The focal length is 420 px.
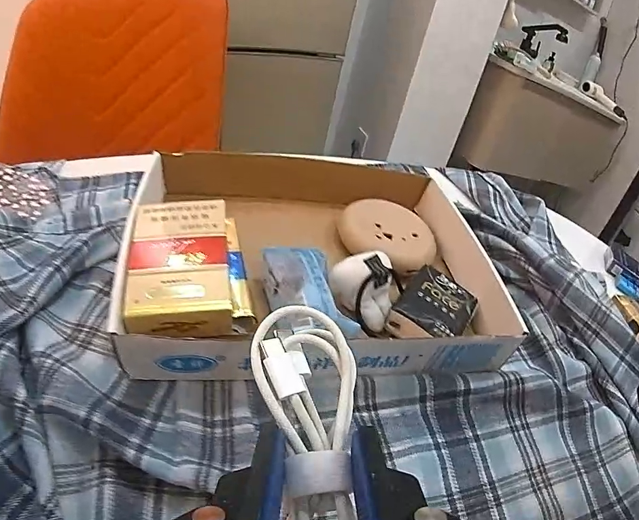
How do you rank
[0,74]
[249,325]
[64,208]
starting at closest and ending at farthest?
[249,325] → [64,208] → [0,74]

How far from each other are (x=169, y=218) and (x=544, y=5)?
1.948 meters

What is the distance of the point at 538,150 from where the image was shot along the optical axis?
1.402 m

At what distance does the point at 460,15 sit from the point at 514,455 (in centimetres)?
118.7

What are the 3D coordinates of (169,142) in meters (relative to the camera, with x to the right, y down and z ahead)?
(-0.205, -0.169, 0.543)

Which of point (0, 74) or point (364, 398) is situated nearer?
point (364, 398)

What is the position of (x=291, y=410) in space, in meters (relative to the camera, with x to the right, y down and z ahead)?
(-0.009, 0.047, 0.126)

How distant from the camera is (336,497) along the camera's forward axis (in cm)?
10.7

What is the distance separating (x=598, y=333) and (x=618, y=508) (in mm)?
143

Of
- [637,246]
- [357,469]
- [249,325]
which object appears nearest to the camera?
[357,469]

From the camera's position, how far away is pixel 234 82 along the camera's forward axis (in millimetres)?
937

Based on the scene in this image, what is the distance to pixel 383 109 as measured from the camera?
1297 mm

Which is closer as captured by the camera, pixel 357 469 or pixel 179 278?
pixel 357 469

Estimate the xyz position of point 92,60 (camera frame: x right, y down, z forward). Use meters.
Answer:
(-0.315, -0.298, 0.484)

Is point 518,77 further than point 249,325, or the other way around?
point 518,77

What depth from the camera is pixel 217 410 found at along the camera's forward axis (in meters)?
0.198

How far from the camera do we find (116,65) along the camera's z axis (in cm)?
49.3

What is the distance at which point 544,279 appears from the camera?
315 millimetres

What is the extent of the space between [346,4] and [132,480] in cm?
102.9

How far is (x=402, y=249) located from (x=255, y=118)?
82.4 centimetres

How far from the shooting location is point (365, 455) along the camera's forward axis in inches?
3.79

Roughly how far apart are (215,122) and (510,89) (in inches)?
42.75

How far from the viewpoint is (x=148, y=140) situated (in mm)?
546
